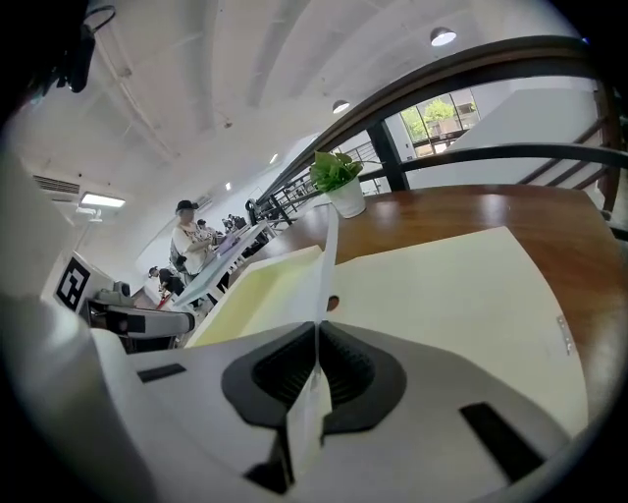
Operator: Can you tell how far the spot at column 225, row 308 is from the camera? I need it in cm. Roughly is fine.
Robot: 26 centimetres
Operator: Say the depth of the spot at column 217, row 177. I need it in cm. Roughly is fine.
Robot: 323 centimetres
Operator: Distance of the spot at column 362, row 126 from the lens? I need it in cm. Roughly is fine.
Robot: 38 centimetres
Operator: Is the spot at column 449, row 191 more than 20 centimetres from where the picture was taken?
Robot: yes
